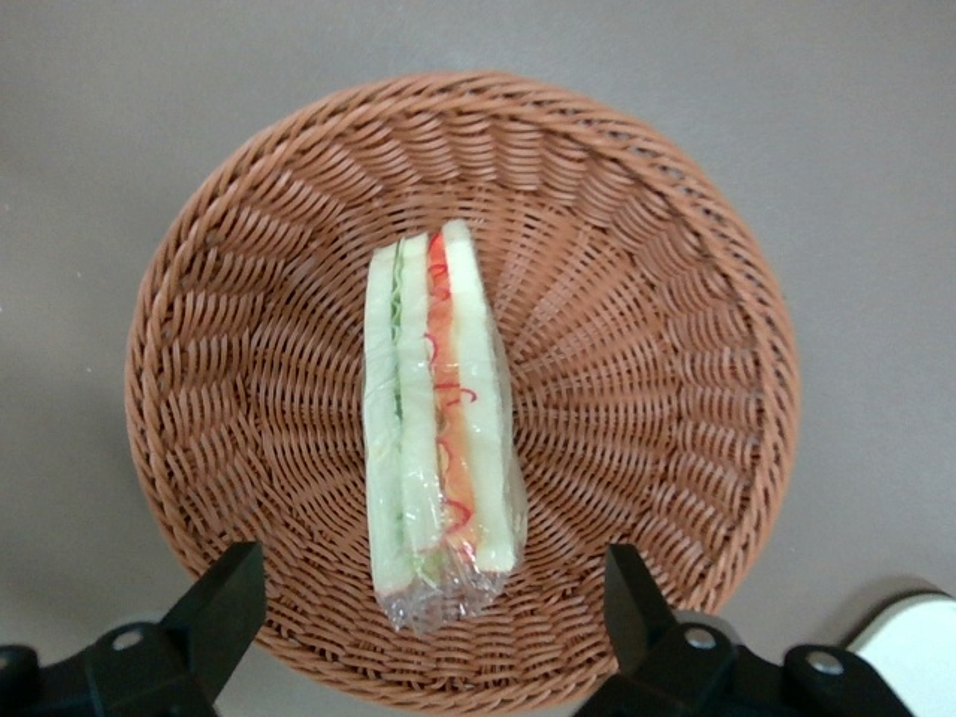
- Could you tell me the side and height adjustment to line the gripper up with the sandwich located at (436, 433)?
- 0.3 cm to the left, then 2.3 cm up
- Given the gripper's current pointing direction, how far ahead of the fingertips is the sandwich located at (436, 433)?
- 4.1 cm
